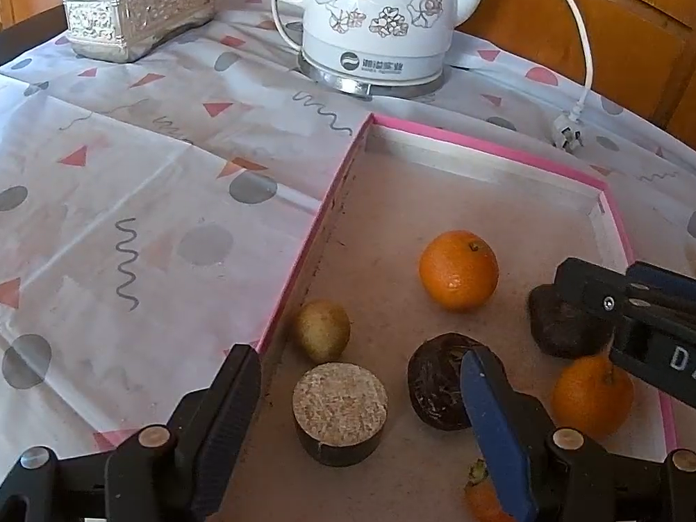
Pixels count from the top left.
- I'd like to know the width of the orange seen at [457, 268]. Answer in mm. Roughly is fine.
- Something like 40 mm.
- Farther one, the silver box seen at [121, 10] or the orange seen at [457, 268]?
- Probably the silver box.
